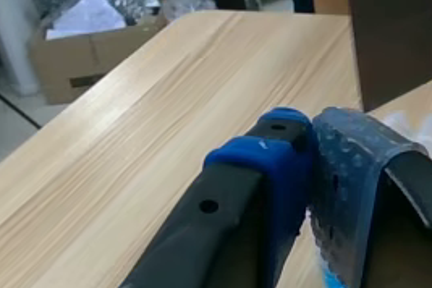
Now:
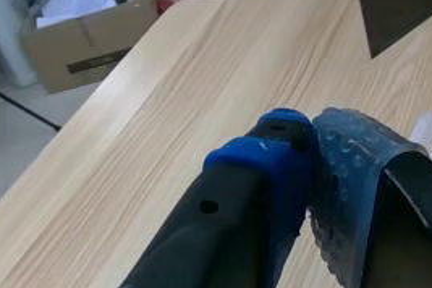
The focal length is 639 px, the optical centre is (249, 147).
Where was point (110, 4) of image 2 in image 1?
[120, 25]
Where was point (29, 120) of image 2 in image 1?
[27, 126]
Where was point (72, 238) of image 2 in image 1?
[59, 204]
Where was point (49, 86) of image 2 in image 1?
[49, 97]
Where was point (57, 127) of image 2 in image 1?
hidden
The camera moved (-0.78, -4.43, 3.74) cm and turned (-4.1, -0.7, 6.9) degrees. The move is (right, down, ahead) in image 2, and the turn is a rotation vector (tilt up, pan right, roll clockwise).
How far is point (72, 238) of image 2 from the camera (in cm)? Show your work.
Match in image 1: (59, 204)
Lens distortion: small
Without the rotation = (59, 204) rotated by (4.1, 0.7, -6.9) degrees = (74, 180)
Disparity in y = 180 - 238 = -58 px
Pixels from centre = 180 - 147 = 33 px
Depth = (focal length * move down - pixels from centre * move ahead) / disparity = (639 * (-4.43) - 33 * 3.74) / (-58) = (-2830.77 - 123.42) / (-58) = -2954.19 / (-58) = 50.9 cm
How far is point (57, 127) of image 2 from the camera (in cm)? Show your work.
Match in image 1: hidden, so can't triangulate
Depth by eye ≈ 207.4 cm
